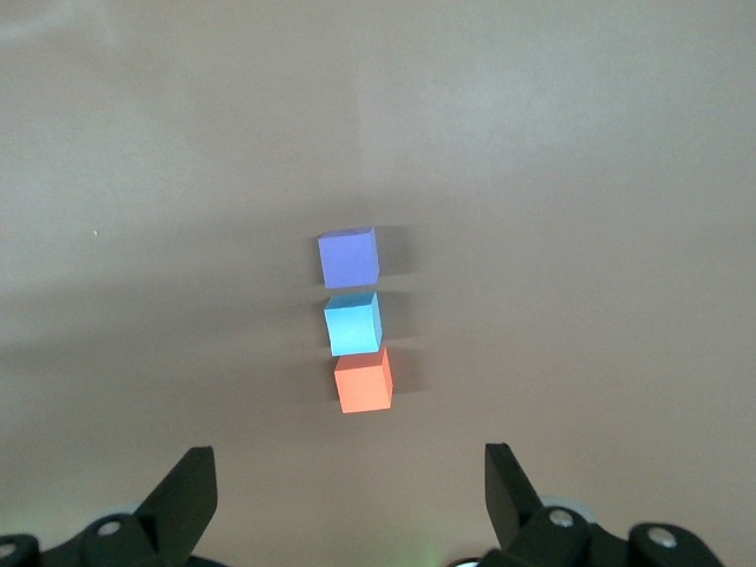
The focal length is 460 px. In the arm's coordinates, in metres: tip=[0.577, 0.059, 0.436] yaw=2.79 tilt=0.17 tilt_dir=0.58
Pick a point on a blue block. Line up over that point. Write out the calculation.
Blue block: pixel (352, 315)
Going straight down, the gripper lands at: (404, 245)
Gap right in the image ≈ -0.060 m
Gap up in the image ≈ -0.075 m
Image right, in the arm's axes = (cos(yaw), sin(yaw)) = (cos(2.79), sin(2.79)) = (-0.939, 0.344)
Image up, in the arm's axes = (-sin(yaw), cos(yaw)) = (-0.344, -0.939)
Move = gap right * image right + gap up * image up = -0.060 * (-0.939, 0.344) + (-0.075) * (-0.344, -0.939) = (0.082, 0.050) m
New position = tip + move = (0.577, 0.059) + (0.082, 0.050) = (0.659, 0.109) m
Distance to move = sqrt(0.082^2 + 0.050^2) = 0.096 m
Lined up before the move (within 0.02 m)? 0.096 >= 0.02, so no
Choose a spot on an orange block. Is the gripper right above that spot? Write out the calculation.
Orange block: pixel (363, 375)
Going straight down, the gripper lands at: (404, 245)
Gap right in the image ≈ -0.049 m
Gap up in the image ≈ -0.156 m
Image right, in the arm's axes = (cos(yaw), sin(yaw)) = (cos(2.79), sin(2.79)) = (-0.939, 0.344)
Image up, in the arm's axes = (-sin(yaw), cos(yaw)) = (-0.344, -0.939)
Move = gap right * image right + gap up * image up = -0.049 * (-0.939, 0.344) + (-0.156) * (-0.344, -0.939) = (0.100, 0.130) m
New position = tip + move = (0.577, 0.059) + (0.100, 0.130) = (0.677, 0.189) m
Distance to move = sqrt(0.100^2 + 0.130^2) = 0.164 m
Lined up (within 0.02 m)? 0.164 >= 0.02, so no
